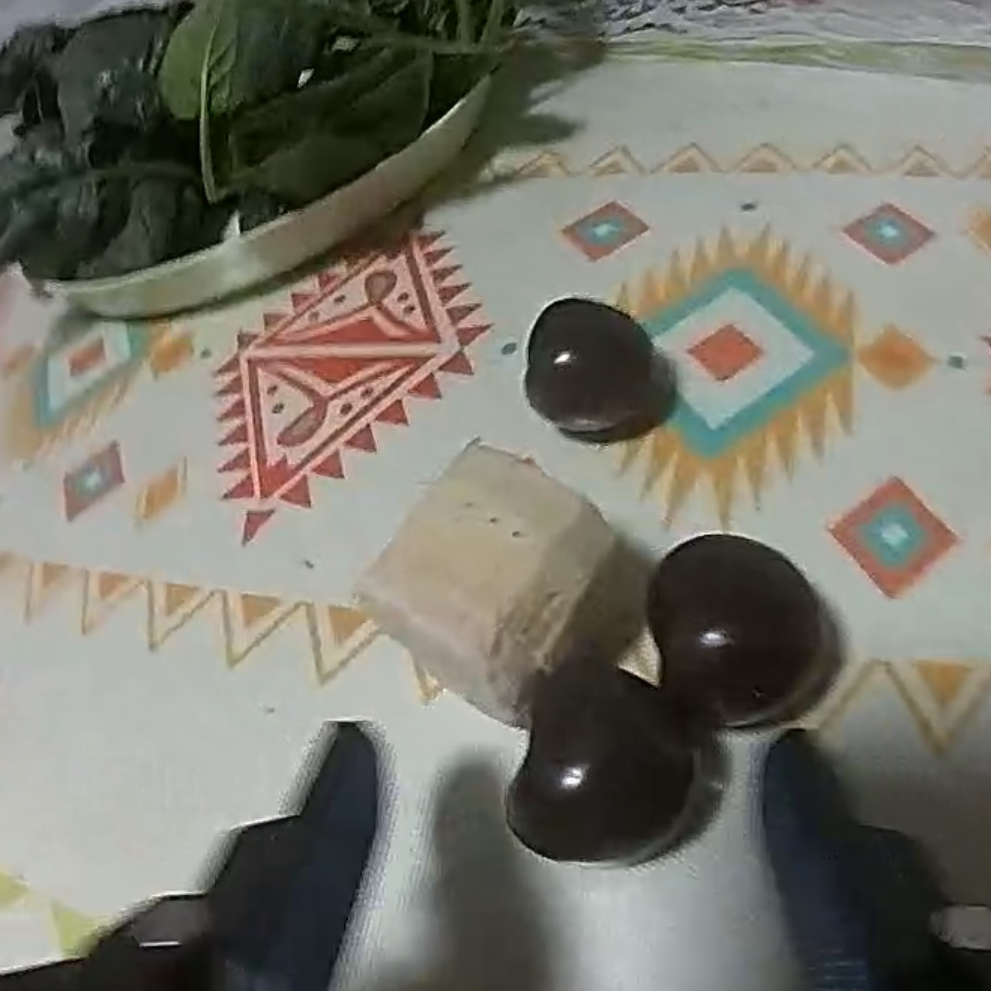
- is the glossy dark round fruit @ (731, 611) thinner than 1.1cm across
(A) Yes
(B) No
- B
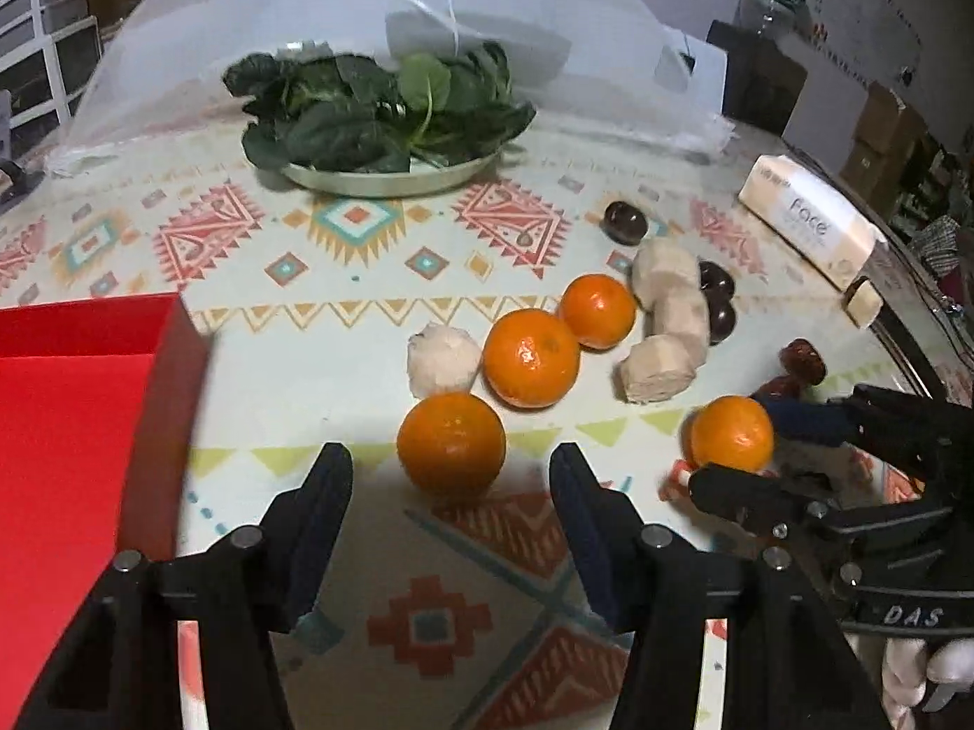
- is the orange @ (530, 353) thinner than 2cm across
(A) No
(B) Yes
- A
